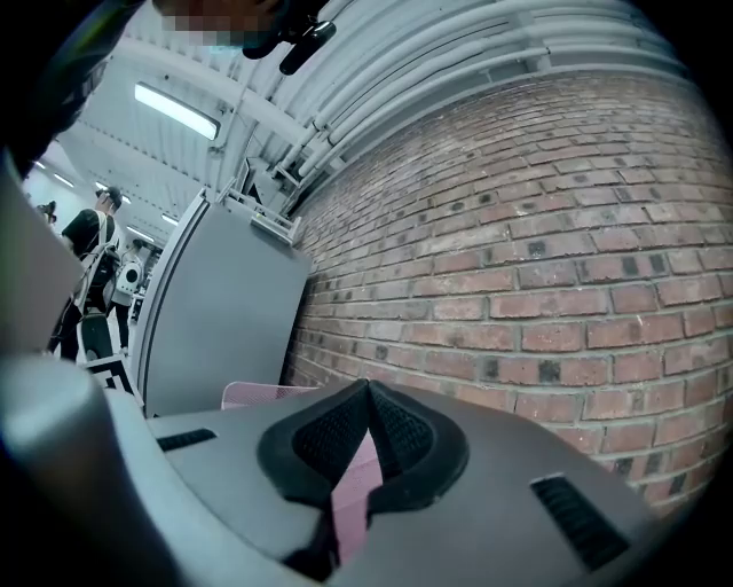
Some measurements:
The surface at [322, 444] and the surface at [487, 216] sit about 50.6 cm from each other.
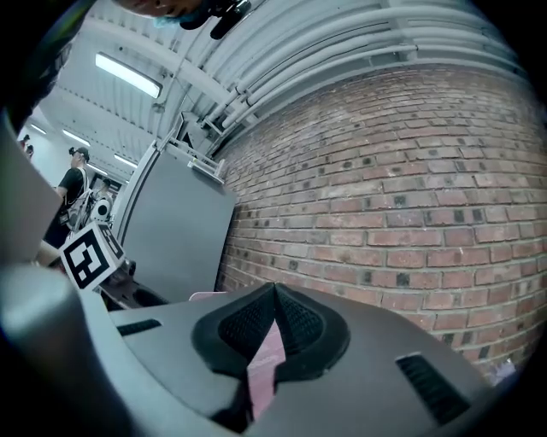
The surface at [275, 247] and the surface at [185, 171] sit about 56.7 cm from each other.
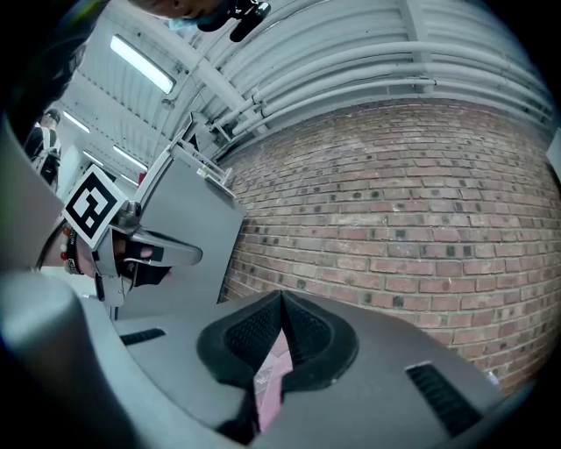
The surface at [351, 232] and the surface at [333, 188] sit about 25.1 cm from each other.
